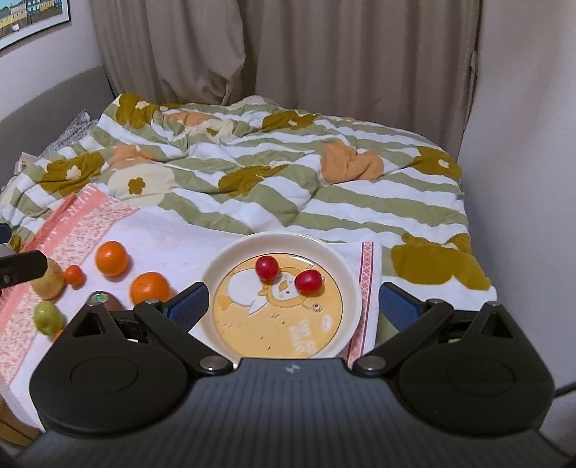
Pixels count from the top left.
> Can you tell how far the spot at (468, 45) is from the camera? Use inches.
I'd say 31.0 in.
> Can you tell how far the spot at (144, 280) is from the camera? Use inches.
I'd say 11.8 in.
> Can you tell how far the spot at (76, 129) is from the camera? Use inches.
I'd say 42.8 in.
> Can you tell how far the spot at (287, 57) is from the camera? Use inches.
I'd say 46.1 in.
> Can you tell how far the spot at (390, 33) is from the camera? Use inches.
I'd say 37.2 in.
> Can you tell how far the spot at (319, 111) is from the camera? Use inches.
I'd say 53.1 in.
